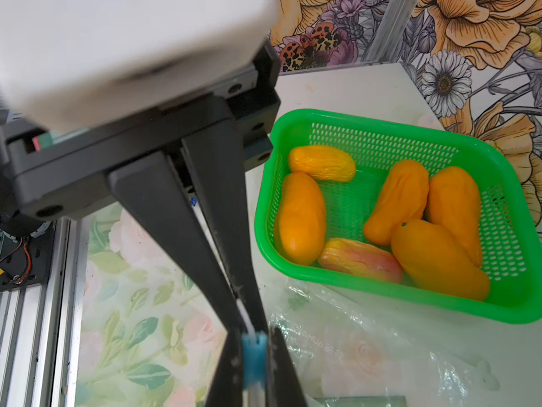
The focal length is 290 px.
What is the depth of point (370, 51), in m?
0.730
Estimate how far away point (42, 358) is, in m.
0.379
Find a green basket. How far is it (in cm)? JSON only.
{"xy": [378, 142], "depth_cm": 49.6}
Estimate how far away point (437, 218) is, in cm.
45.0
